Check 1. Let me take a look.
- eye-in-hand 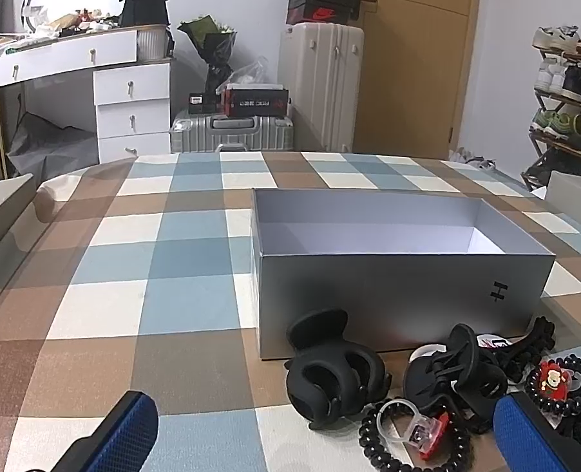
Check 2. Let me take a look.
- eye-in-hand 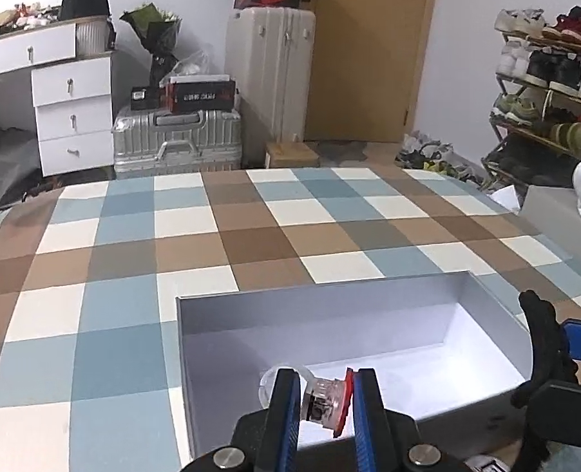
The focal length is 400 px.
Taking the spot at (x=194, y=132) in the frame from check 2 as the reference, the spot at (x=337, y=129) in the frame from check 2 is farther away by 0.94m.
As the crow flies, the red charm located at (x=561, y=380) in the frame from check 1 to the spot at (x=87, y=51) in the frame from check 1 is 1.77m.
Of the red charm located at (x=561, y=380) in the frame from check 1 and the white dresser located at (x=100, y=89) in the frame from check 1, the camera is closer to the red charm.
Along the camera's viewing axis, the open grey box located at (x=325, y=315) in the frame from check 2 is 0.22m out.
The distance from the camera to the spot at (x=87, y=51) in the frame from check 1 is 1.36m.
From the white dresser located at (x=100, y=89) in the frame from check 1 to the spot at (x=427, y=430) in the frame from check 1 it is 1.73m.
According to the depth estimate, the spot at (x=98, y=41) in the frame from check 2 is 1.31m from the camera.
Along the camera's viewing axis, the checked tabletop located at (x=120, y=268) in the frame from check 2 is 0.32m out.
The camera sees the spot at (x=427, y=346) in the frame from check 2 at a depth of 0.26m.
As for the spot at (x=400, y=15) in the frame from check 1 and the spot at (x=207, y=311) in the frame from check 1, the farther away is the spot at (x=400, y=15) in the frame from check 1.
